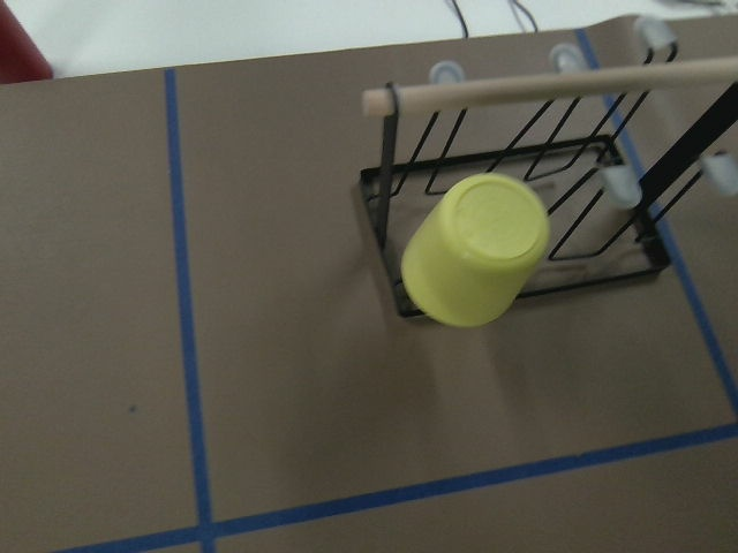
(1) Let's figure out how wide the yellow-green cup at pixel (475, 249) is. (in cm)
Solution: ~6.4 cm
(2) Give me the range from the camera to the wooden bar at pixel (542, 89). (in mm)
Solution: ~281 mm
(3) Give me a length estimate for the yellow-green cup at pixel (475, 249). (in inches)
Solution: ~3.8 in
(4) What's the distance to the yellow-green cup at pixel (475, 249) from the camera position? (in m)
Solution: ~0.268 m
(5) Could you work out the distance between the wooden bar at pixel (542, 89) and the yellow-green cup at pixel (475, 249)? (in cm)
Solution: ~9.4 cm
